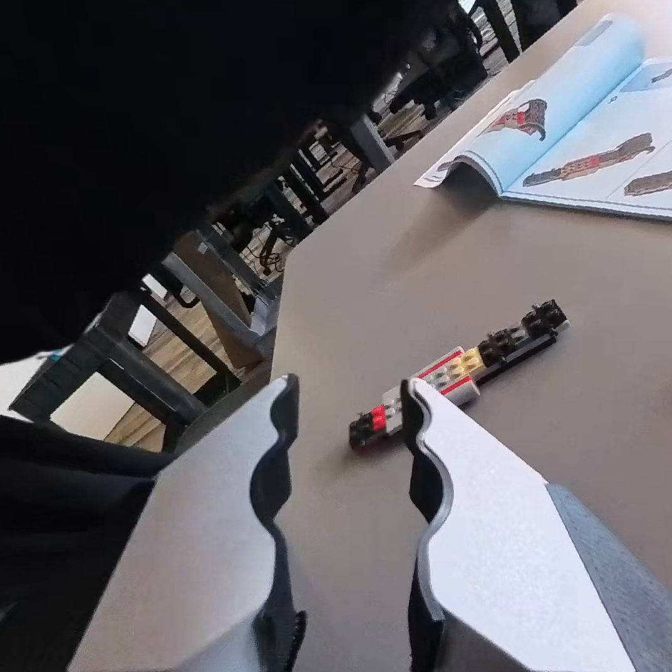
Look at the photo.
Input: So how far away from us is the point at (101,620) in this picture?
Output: approx. 6.4 cm
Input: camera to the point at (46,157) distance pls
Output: approx. 10.7 cm
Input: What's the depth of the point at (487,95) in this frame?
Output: approx. 57.7 cm
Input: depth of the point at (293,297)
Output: approx. 54.3 cm
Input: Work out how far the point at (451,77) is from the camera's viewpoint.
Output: approx. 289.3 cm
